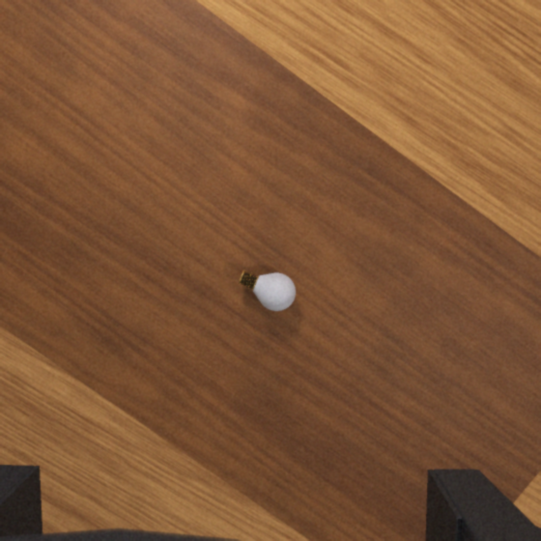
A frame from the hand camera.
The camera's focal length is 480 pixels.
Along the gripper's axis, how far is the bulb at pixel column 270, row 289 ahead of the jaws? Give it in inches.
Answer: The fingertips would draw even with the bulb at pixel column 270, row 289 after a forward move of 11.4 inches.
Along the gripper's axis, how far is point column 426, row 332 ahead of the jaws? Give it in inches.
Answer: The fingertips would draw even with point column 426, row 332 after a forward move of 12.6 inches.
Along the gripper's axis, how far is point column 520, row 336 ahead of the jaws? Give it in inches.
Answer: The fingertips would draw even with point column 520, row 336 after a forward move of 12.6 inches.
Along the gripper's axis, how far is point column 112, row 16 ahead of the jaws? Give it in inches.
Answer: The fingertips would draw even with point column 112, row 16 after a forward move of 12.5 inches.
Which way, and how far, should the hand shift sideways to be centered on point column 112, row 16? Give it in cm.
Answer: The sideways correction needed to align the end effector with point column 112, row 16 is 12.9 centimetres left.
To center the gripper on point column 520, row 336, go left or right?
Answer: With respect to the fingers, point column 520, row 336 is located on the right.
